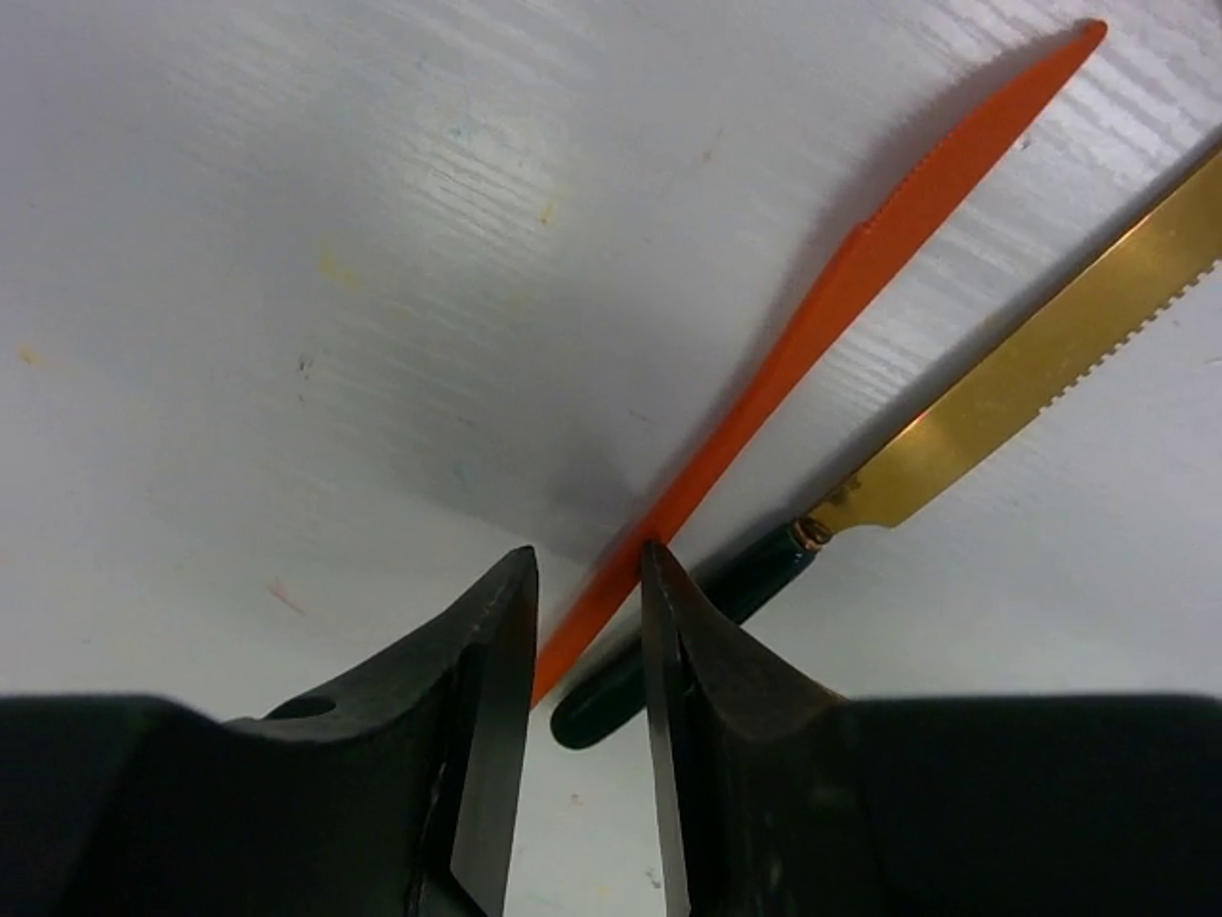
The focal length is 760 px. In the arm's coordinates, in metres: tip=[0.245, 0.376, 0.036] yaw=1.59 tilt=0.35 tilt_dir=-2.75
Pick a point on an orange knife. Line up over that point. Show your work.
Orange knife: pixel (821, 344)
Going straight down, the gripper lands at: (595, 533)
Offset right in the image: about 0.041 m
Offset up in the image: about 0.045 m
Image right, in the arm's axes = (cos(yaw), sin(yaw)) = (cos(1.59), sin(1.59)) = (-0.019, 1.000)
Image up, in the arm's axes = (-sin(yaw), cos(yaw)) = (-1.000, -0.019)
Move = offset right * image right + offset up * image up = 0.041 * (-0.019, 1.000) + 0.045 * (-1.000, -0.019) = (-0.046, 0.040) m
Goal = tip + move = (0.245, 0.376) + (-0.046, 0.040) = (0.199, 0.416) m
Length of the move = sqrt((-0.046)^2 + 0.040^2) = 0.061 m
Lined up already (within 0.02 m)? 0.061 >= 0.02, so no
